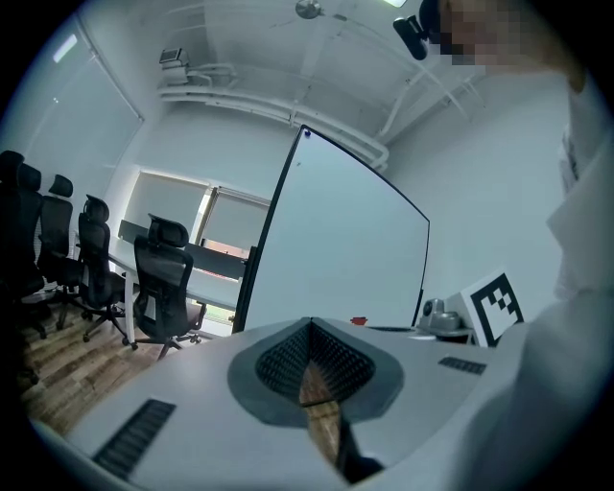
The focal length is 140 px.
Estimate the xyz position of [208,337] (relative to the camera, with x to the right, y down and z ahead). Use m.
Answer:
(-1.120, 1.042, 1.298)

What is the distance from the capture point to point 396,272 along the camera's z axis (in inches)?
30.10

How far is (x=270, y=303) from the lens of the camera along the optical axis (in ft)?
1.556

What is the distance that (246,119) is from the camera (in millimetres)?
1521

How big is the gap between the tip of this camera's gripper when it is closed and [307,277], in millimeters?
428

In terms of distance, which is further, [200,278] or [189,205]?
[189,205]

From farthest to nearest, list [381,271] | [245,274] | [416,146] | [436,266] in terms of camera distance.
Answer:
[416,146] > [436,266] > [381,271] > [245,274]

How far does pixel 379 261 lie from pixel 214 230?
67.46 inches

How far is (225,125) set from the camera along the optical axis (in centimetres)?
145.5

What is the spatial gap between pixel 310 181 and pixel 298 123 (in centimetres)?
155.5

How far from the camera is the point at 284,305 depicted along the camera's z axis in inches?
19.51

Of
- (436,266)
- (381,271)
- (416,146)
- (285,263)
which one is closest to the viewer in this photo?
(285,263)

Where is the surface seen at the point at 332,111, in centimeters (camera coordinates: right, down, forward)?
(35.0, -186.4, 157.0)

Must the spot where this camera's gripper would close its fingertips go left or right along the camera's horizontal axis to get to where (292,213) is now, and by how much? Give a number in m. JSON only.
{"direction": "left", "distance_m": 0.062}

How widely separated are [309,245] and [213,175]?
1.659 m

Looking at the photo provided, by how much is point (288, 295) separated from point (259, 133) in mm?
2045

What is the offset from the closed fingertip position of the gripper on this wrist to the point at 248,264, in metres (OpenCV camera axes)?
(-0.192, 0.006, 0.329)

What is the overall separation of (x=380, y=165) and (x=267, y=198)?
1576mm

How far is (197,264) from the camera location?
1.278 m

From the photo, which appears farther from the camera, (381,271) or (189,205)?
(189,205)

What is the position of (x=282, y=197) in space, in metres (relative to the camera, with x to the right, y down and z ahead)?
(-0.087, -0.172, 0.493)

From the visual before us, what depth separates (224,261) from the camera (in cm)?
135.6

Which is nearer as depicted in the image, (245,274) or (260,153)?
(245,274)

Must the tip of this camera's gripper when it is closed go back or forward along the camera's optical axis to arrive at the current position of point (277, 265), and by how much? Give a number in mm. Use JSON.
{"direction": "forward", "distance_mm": 377}

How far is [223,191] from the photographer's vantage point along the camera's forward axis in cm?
156.7

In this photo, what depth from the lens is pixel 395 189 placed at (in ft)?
2.538

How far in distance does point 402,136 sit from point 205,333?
3.616m
